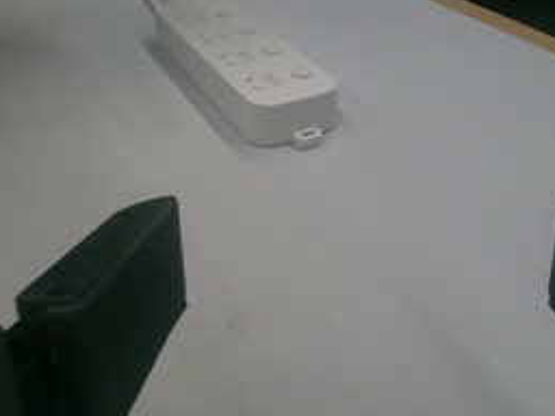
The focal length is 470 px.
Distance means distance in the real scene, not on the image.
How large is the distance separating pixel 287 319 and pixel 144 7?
40.6 centimetres

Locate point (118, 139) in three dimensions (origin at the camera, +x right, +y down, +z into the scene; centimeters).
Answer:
(-10.2, -4.4, 31.2)

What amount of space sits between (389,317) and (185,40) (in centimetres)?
26.3

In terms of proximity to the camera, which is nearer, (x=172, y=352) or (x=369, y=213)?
(x=172, y=352)

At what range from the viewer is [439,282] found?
0.754 ft

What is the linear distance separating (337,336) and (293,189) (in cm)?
10.2

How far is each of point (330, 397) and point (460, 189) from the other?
0.16 m

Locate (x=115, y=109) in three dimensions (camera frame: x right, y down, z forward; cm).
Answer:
(-11.3, -7.0, 34.1)

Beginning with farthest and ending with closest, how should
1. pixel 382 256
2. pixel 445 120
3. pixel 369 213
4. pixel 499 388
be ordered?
pixel 445 120 → pixel 369 213 → pixel 382 256 → pixel 499 388

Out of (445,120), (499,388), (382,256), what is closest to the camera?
(499,388)

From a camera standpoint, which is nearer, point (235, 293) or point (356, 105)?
point (235, 293)

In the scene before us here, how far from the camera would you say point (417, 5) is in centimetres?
55.1

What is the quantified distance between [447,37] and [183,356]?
1.399 ft

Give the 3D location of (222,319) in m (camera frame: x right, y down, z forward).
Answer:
(-0.024, 0.049, 0.213)

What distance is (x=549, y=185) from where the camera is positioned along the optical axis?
0.959ft

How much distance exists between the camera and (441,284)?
22.9 centimetres

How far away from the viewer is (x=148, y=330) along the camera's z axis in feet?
0.27

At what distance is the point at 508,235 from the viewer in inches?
10.11

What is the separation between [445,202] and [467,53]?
0.25 meters

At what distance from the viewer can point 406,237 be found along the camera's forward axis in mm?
253

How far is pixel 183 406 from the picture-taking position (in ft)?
0.60

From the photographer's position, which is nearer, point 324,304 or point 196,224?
point 324,304

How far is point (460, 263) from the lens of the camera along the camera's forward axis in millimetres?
240
